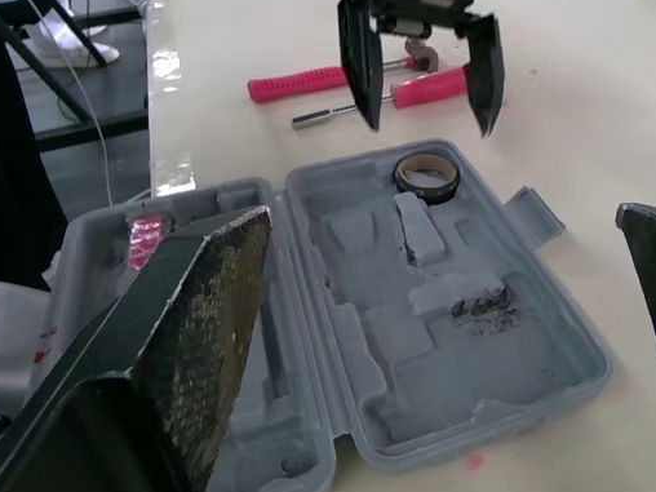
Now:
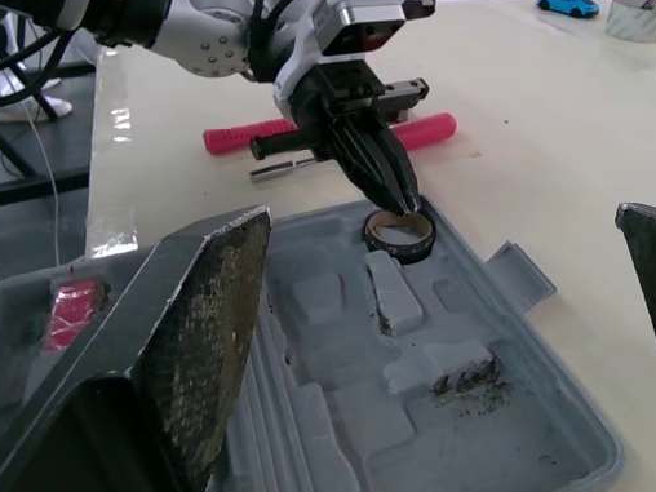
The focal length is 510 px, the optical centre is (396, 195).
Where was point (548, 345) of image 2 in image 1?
[554, 277]
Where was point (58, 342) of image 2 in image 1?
[137, 265]
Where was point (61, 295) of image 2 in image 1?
[136, 226]
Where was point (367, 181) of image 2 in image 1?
moved
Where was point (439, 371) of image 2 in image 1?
[457, 296]
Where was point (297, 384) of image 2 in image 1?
[335, 303]
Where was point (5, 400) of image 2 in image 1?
[100, 309]
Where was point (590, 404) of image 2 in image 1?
[587, 328]
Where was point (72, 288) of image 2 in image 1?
[145, 221]
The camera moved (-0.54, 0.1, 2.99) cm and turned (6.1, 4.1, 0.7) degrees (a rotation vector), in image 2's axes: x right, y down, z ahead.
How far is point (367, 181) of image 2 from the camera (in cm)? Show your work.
Match in image 1: it moved, so can't triangulate
Depth ≈ 29.2 cm
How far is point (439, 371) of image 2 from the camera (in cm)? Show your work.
Match in image 1: (457, 296)
Lens distortion: small
Corrected for the turn = (457, 296) rotated by (-6.1, -4.1, -0.7) degrees = (423, 353)
Parallax in y = 353 − 371 = -18 px
Pixels from centre = 353 − 195 = 158 px
Depth = (focal length × move down − pixels from centre × move ahead) ÷ parallax = (510 × 0.1 − 158 × 2.99) ÷ (-18) = (51 − 472.42) ÷ (-18) = -421.42 ÷ (-18) = 23.4 cm
